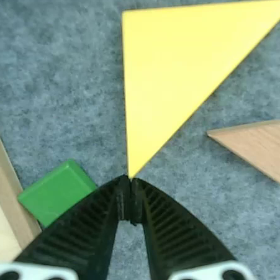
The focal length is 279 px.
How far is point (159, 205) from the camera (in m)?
0.108
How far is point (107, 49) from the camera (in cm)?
12.4
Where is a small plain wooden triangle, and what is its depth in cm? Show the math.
Position in the image: (257, 146)
Edges: (246, 161), (274, 120)
Size in pixels = √((274 − 246)² + (161 − 120)²) = 50 px
Real size ≈ 2.2 cm
Depth = focal length × real size ÷ size in pixels = 279 × 2.2 ÷ 50 = 12.3 cm
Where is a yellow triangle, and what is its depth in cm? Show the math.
Position in the image: (182, 62)
Edges: (129, 10), (214, 89)
Size in pixels = √((214 − 129)² + (89 − 10)²) = 116 px
Real size ≈ 4.5 cm
Depth = focal length × real size ÷ size in pixels = 279 × 4.5 ÷ 116 = 10.8 cm
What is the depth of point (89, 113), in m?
0.134
